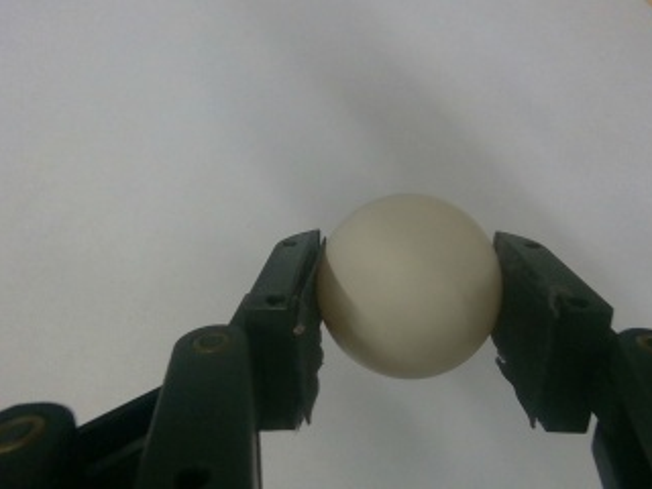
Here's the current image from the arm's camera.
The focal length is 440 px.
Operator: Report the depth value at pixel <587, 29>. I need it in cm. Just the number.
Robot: 23.1
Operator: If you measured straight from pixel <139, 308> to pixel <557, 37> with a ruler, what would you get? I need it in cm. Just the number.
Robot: 25.7
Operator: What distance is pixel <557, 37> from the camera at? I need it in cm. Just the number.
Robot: 23.0
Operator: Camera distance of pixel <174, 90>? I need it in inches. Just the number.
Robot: 8.9
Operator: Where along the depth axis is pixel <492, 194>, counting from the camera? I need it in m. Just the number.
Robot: 0.220
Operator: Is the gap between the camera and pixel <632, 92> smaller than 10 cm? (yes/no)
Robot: No.
